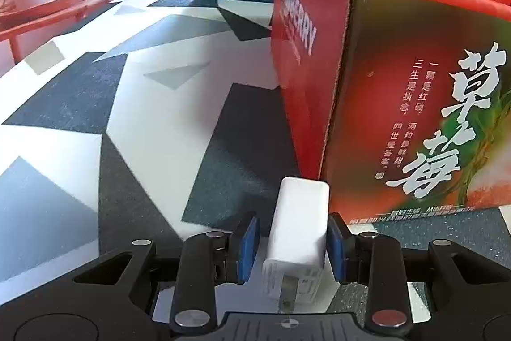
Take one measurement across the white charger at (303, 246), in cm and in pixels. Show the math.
Actual span ≈ 2.1 cm
Edges: (269, 238), (324, 251)
Span in the image = √((324 − 269)² + (251 − 238)²) = 57 px
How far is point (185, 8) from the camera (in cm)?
42.5
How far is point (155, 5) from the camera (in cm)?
43.5
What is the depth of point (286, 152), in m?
0.217
